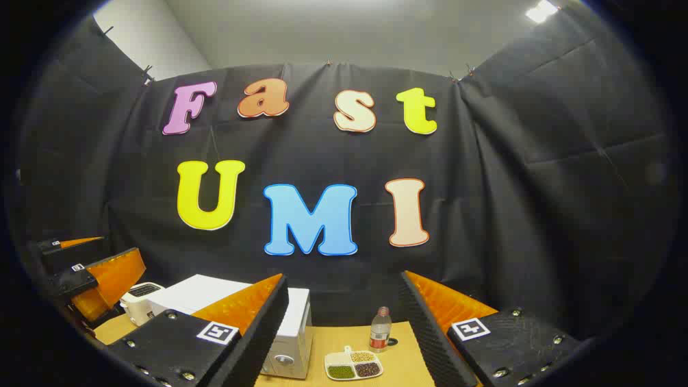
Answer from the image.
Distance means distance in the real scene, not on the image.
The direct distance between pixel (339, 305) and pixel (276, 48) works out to 2579 mm.
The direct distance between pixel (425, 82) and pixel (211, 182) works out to 1200 mm.
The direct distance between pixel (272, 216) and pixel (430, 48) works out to 2446 mm.
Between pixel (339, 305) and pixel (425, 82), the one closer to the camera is pixel (339, 305).
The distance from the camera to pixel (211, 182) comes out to 789 mm.
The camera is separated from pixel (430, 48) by 1751 mm.
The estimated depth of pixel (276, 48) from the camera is 1782 mm.
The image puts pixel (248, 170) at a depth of 821 mm.
